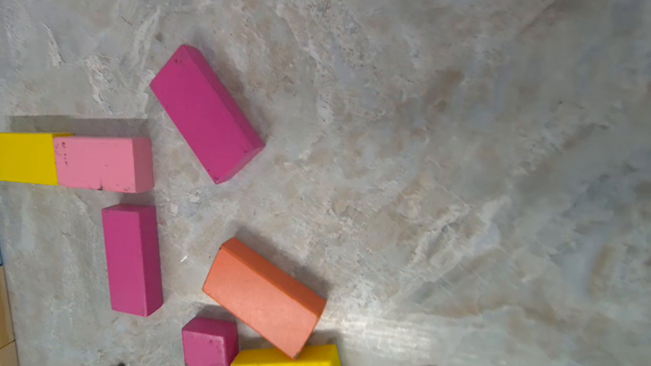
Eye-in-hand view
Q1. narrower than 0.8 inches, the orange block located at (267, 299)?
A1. No

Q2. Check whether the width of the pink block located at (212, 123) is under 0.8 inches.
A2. No

